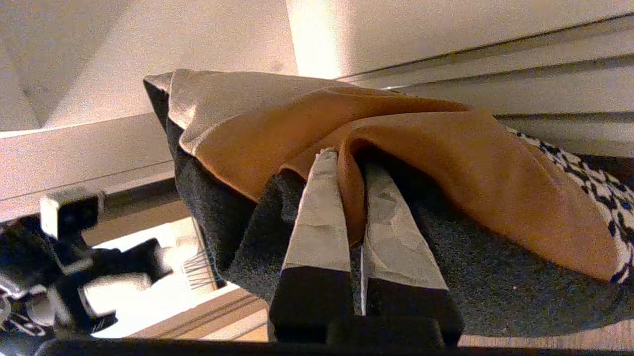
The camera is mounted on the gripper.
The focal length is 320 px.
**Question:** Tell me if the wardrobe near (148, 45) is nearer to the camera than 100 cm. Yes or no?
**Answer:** yes

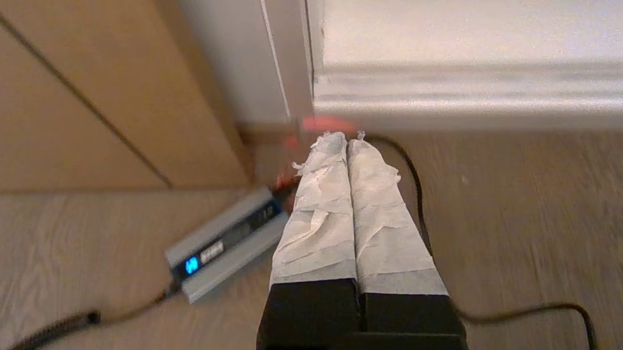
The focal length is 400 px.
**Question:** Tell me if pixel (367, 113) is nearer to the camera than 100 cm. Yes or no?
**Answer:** yes

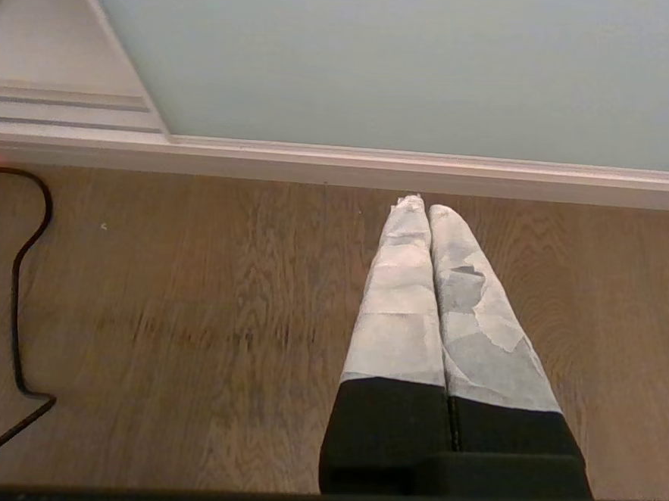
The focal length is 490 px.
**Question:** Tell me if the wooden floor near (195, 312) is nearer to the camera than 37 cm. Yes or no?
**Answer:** no

